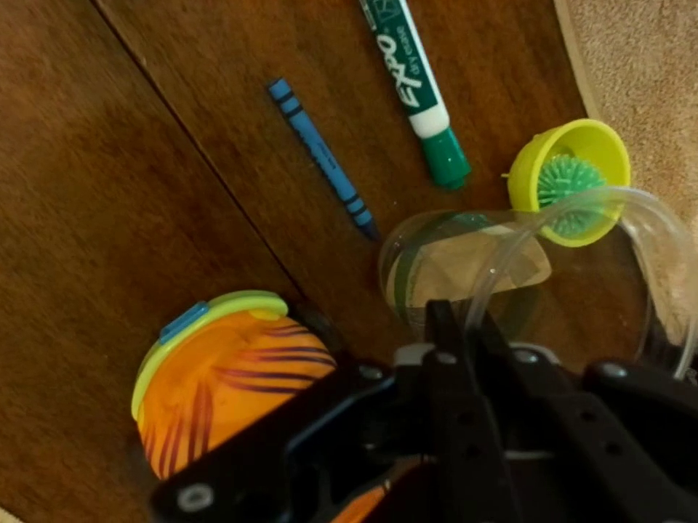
- Quick one: depth of the point at column 280, row 384?
A: 10 cm
B: 19 cm
C: 3 cm
D: 6 cm
- B: 19 cm
- The crayon @ column 327, row 163 closer than the toy @ column 232, row 402?
A: Yes
B: No
- B: No
- What is the depth value of the pot @ column 526, row 171?
A: 91 cm
B: 25 cm
C: 47 cm
- B: 25 cm
- Could you estimate how far the marker @ column 411, row 79 is from the camera?
A: 23 cm
B: 5 cm
C: 11 cm
- A: 23 cm
- If I'm looking through this camera, how far away is the point at column 342, row 42?
A: 12 cm
B: 23 cm
C: 6 cm
- B: 23 cm
- I wonder if the point at column 164, row 213 is further away from the camera than the point at column 325, row 495.
A: Yes
B: No
- A: Yes
- Estimate the true distance between the crayon @ column 327, row 163 and the marker @ column 411, row 79.
A: 21 cm
B: 5 cm
C: 42 cm
D: 10 cm
- B: 5 cm
- Distance of the point at column 49, row 116 from the lens?
A: 12 cm
B: 20 cm
- B: 20 cm
